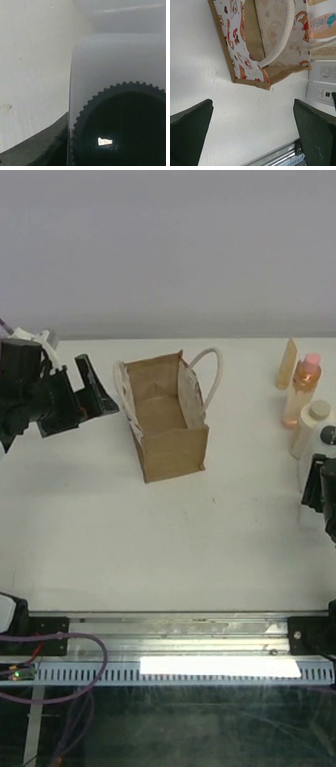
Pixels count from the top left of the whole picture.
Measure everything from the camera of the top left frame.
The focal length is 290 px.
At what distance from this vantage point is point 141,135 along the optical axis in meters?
0.077

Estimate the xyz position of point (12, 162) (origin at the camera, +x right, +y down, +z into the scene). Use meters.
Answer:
(-0.018, 0.021, 0.080)

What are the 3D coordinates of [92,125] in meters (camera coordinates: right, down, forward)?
(0.003, 0.012, 0.082)

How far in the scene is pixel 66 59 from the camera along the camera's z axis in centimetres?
27.1

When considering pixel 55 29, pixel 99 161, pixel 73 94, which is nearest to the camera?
pixel 99 161

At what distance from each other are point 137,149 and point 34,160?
28 millimetres

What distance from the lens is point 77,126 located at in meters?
0.088

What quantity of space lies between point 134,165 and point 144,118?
0.013 metres

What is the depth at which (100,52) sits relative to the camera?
3.74 inches

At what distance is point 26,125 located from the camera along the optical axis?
27.0 centimetres

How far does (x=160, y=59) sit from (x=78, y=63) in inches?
1.07

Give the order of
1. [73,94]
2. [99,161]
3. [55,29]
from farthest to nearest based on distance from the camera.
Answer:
[55,29]
[73,94]
[99,161]

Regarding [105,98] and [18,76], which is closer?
[105,98]

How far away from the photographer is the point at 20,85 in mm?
276

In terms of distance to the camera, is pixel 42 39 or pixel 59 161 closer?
pixel 59 161

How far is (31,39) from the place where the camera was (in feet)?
0.916

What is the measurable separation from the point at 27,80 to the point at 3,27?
0.056 metres

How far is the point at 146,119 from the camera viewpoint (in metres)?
0.077

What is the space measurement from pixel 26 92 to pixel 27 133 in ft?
0.119

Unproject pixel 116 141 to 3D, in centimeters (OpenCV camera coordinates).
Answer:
(0.9, 1.6, 7.8)

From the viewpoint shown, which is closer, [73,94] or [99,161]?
[99,161]

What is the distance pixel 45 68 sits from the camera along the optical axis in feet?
0.897
